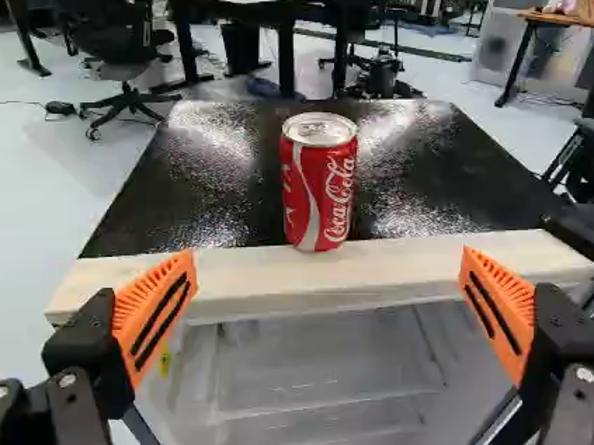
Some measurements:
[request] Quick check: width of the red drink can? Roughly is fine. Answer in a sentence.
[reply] The estimated width of the red drink can is 0.05 m.
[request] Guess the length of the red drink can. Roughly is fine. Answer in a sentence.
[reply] At its longest, the red drink can measures roughly 0.11 m.
